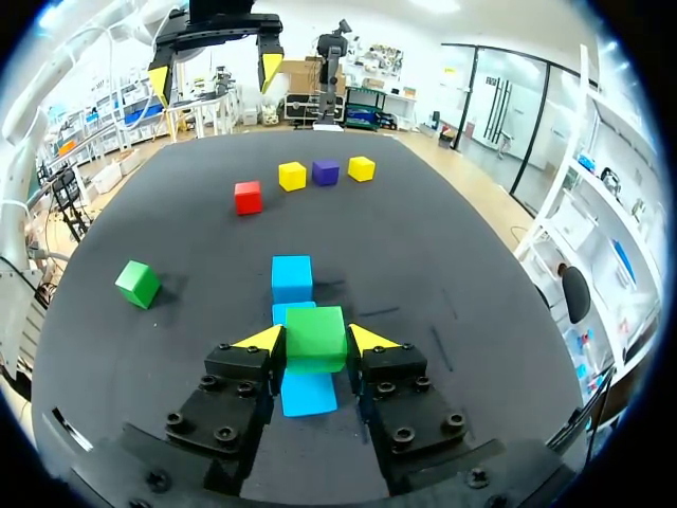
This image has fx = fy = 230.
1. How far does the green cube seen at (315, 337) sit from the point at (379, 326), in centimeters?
Best guess: 8.7 cm.
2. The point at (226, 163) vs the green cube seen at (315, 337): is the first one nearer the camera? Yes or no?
No
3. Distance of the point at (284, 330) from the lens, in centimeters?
10.3 cm from the camera.
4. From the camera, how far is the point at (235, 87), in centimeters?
Depth: 278.1 cm.
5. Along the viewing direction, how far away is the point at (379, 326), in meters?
The camera is 0.171 m from the point at (379, 326).
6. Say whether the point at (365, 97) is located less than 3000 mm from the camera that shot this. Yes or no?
No
